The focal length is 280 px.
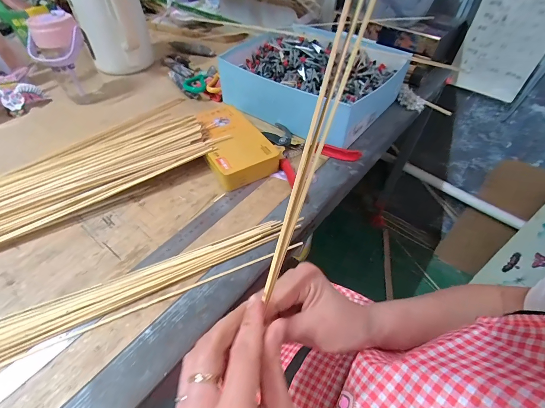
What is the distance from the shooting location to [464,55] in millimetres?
762

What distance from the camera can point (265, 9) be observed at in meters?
0.789

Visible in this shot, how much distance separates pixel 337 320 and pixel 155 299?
0.225 m

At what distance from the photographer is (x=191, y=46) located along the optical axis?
84.8cm

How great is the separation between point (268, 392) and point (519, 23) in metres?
0.944

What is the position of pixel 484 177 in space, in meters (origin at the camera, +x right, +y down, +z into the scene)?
(0.695, -0.086, 0.916)

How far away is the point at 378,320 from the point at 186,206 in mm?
310

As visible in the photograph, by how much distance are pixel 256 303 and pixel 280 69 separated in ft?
1.854

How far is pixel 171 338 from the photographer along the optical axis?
1.020 feet

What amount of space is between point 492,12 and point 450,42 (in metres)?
0.115

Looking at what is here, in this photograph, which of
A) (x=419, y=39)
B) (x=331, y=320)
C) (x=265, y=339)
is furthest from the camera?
(x=419, y=39)

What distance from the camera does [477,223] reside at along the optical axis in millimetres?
1012

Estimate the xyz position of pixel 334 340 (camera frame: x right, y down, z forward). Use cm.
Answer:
(5.0, 11.0, 22.4)

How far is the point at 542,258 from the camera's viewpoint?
86.2 centimetres

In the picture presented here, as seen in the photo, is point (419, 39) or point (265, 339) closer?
point (265, 339)

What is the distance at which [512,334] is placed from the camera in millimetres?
207

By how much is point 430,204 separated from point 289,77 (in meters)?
0.789

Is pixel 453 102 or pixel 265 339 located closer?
pixel 265 339

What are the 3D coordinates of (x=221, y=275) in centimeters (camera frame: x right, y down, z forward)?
(-6.5, 9.1, 35.6)

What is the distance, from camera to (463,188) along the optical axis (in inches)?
38.29

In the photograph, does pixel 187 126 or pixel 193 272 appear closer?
pixel 193 272

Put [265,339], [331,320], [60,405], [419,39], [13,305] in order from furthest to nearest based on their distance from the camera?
[419,39]
[13,305]
[60,405]
[331,320]
[265,339]

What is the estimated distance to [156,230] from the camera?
15.77 inches
